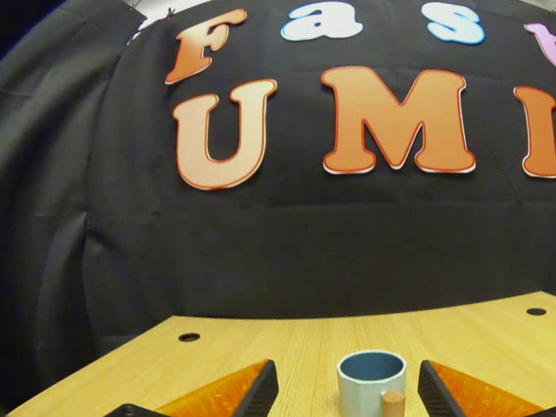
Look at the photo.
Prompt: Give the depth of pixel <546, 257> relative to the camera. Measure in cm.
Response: About 49.6 cm

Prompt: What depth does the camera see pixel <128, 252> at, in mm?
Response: About 769 mm

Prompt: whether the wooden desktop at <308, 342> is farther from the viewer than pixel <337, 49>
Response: No

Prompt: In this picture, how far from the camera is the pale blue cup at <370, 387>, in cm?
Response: About 22.0 cm

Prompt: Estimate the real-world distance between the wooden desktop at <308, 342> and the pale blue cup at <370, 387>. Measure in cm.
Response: About 33.6 cm

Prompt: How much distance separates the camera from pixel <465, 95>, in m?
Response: About 0.575 m

